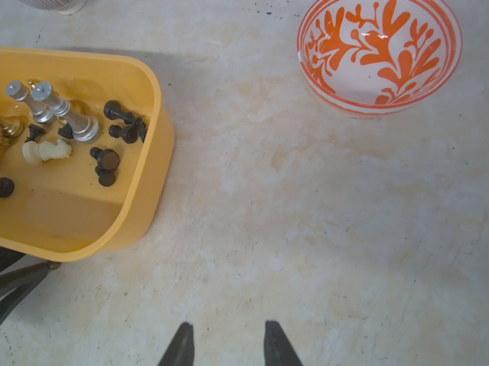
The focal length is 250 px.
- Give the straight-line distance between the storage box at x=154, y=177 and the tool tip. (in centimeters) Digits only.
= 14.6
